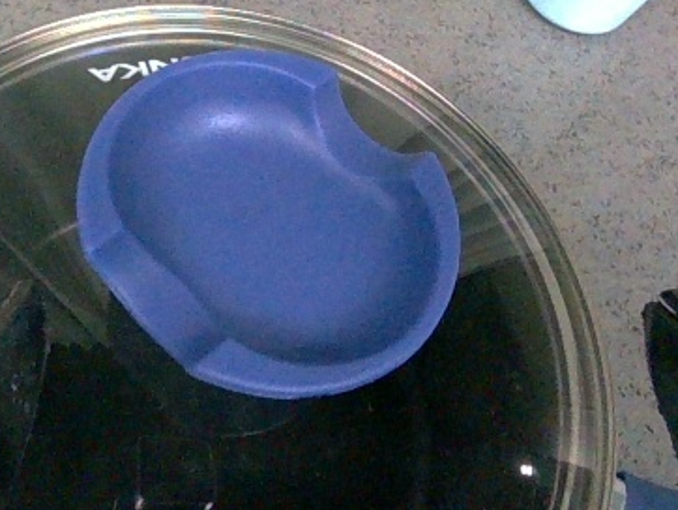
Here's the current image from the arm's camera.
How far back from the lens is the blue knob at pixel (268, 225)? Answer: 12.1 cm.
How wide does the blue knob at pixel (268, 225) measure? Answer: 6.1 cm.
